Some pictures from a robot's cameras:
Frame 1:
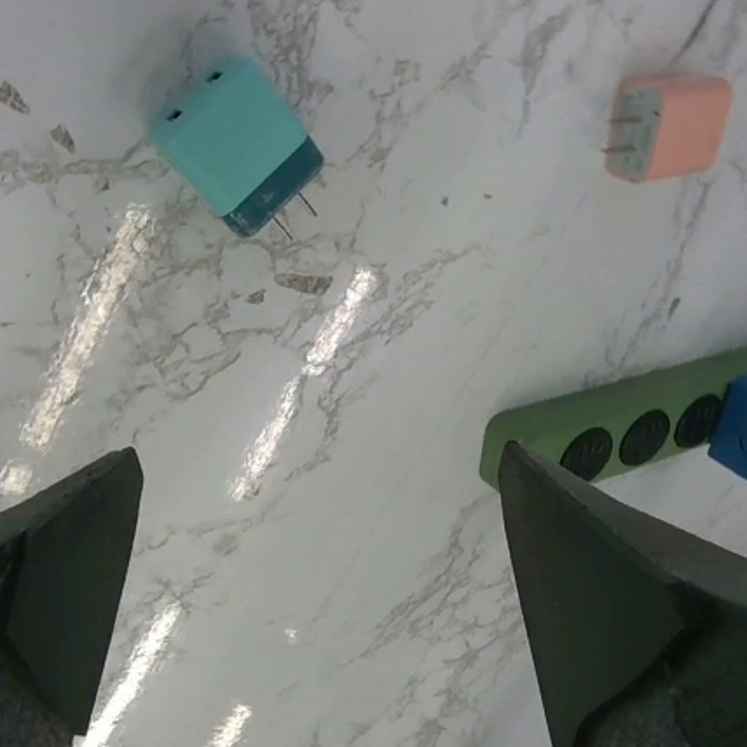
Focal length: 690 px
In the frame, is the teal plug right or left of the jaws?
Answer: left
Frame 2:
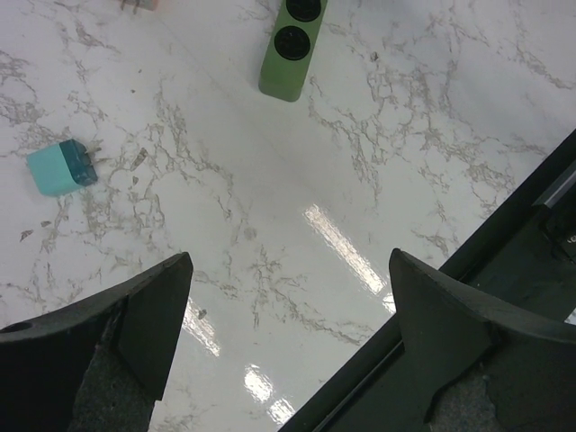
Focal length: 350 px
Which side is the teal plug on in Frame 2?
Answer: left
